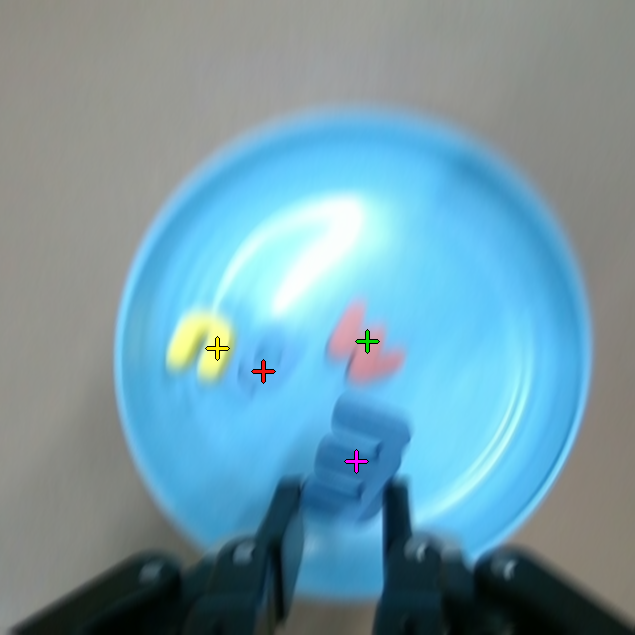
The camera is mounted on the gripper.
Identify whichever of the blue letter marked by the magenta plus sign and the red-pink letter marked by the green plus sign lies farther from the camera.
The red-pink letter.
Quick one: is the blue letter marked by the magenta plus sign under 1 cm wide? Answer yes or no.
No.
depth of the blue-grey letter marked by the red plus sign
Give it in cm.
21.7 cm.
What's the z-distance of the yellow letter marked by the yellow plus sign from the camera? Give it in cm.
20.5 cm.
